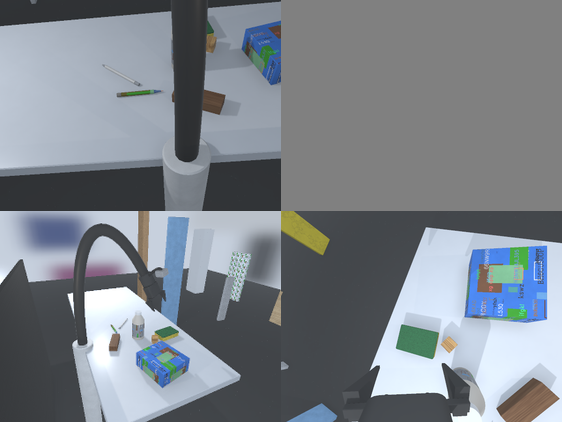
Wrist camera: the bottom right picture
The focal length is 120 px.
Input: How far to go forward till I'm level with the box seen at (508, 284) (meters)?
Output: approx. 0.103 m
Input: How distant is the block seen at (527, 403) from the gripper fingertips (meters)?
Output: approx. 0.258 m
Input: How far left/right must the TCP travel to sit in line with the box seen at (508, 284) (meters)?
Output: 0.196 m right
